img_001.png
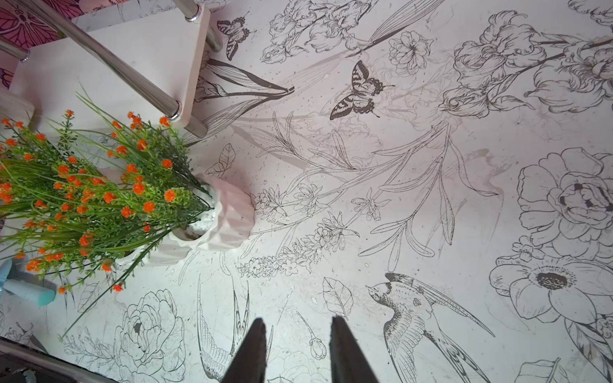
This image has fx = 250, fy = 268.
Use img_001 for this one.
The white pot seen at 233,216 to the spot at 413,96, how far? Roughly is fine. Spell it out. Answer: twenty-seven centimetres
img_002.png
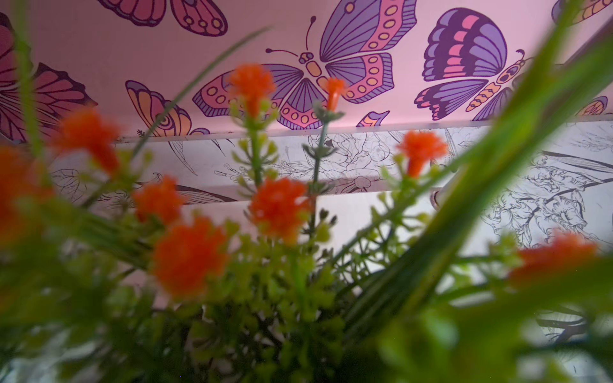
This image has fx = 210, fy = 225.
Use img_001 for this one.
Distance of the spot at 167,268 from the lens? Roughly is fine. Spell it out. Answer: thirty-seven centimetres
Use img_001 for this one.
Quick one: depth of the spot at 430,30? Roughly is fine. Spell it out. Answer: thirty-four centimetres
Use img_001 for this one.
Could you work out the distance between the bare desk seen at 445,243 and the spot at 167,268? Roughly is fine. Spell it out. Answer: thirty-nine centimetres
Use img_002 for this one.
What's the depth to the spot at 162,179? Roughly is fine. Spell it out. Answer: twenty-nine centimetres
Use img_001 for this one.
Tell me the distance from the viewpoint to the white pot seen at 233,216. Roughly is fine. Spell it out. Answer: thirty centimetres
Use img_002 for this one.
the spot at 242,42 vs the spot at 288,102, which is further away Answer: the spot at 288,102
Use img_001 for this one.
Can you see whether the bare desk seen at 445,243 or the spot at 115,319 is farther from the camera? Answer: the spot at 115,319
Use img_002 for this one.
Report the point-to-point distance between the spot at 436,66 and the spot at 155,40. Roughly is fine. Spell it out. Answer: thirty-eight centimetres
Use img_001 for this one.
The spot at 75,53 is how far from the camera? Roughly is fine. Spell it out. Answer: forty-six centimetres
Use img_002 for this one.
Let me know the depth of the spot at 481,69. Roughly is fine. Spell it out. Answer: thirty-four centimetres
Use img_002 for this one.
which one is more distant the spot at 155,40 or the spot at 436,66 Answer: the spot at 436,66
